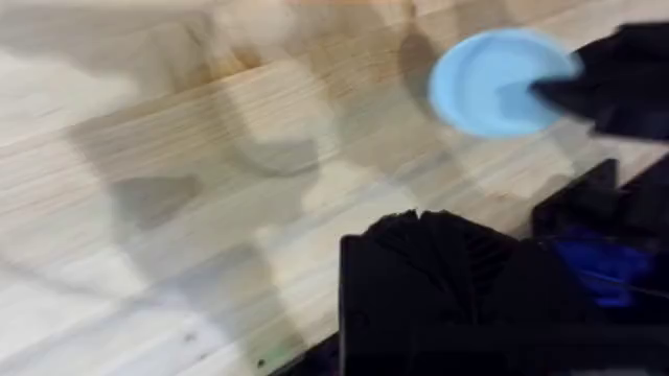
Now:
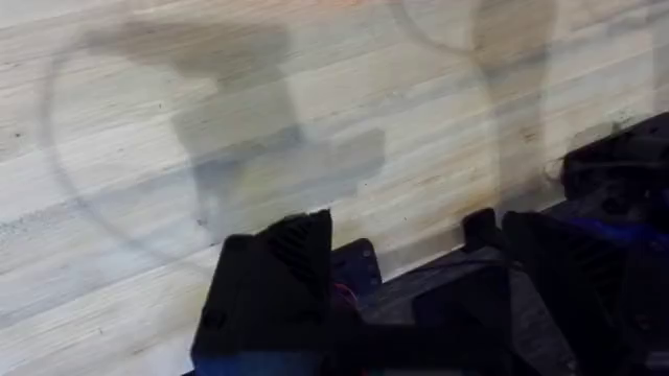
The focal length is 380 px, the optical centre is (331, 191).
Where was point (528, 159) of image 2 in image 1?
[501, 217]
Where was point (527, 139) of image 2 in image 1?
[500, 200]
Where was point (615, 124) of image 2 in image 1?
[570, 175]
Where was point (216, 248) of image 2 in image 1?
[207, 361]
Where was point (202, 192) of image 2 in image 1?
[188, 304]
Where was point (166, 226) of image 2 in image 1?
[150, 350]
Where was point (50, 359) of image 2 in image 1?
out of view
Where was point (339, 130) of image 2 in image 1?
[329, 219]
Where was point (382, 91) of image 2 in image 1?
[369, 175]
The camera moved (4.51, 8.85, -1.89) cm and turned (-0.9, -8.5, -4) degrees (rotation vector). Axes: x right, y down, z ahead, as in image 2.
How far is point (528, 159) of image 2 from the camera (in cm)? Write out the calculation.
Match in image 1: (501, 217)
Lens distortion: small
Without the rotation = (501, 217) rotated by (0.9, 8.5, 4) degrees = (571, 228)
Parallax in y = 228 - 159 = 69 px
Pixels from centre = 228 - 191 = 37 px
Depth = (focal length · move down - pixels from centre · move ahead) / parallax = (380 · 8.85 - 37 · (-1.89)) / 69 = (3363 - (-69.93)) / 69 = 3432.93 / 69 = 49.8 cm
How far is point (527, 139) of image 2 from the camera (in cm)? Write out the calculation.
Match in image 1: (500, 200)
Lens distortion: small
Without the rotation = (500, 200) rotated by (0.9, 8.5, 4) degrees = (572, 209)
Parallax in y = 209 - 139 = 70 px
Pixels from centre = 209 - 191 = 18 px
Depth = (focal length · move down - pixels from centre · move ahead) / parallax = (380 · 8.85 - 18 · (-1.89)) / 70 = (3363 - (-34.02)) / 70 = 3397.02 / 70 = 48.5 cm
